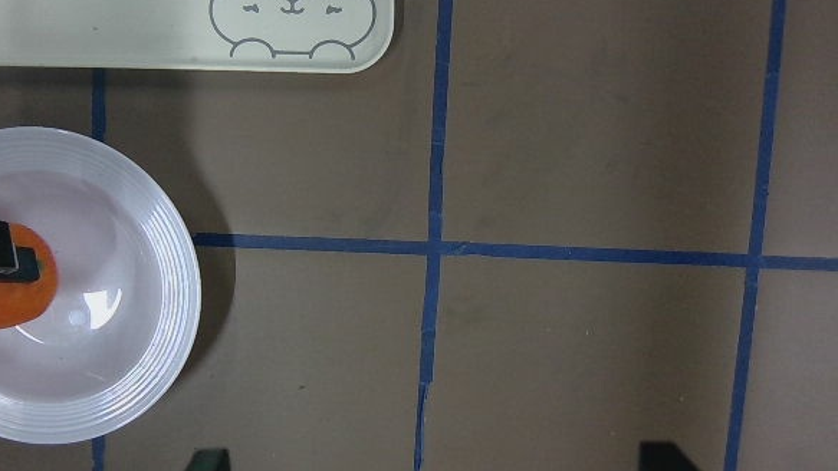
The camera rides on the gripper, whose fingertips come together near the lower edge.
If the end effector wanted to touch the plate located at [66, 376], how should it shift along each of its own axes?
left: 241 millimetres, then down: 92 millimetres, then forward: 317 millimetres
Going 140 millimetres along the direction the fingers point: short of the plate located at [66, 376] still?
yes
